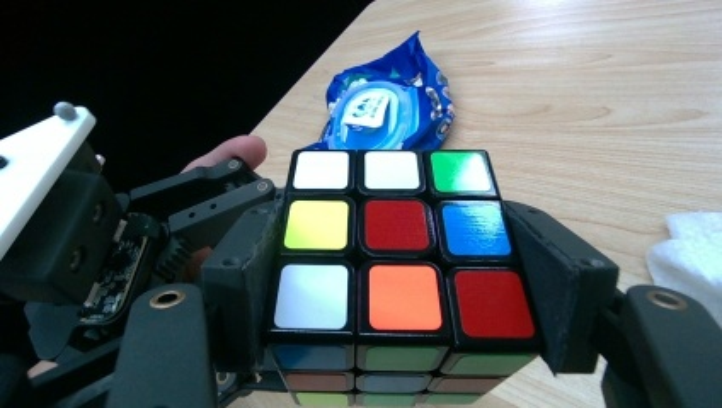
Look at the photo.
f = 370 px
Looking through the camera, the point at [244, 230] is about 8.2 centimetres away.
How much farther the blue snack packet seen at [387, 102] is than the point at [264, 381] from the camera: 22.3 centimetres.
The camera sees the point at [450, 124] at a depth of 31.5 centimetres.
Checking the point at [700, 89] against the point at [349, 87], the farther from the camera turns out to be the point at [349, 87].
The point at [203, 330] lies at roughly 5.9 centimetres from the camera.
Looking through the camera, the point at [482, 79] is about 35.1 centimetres away.
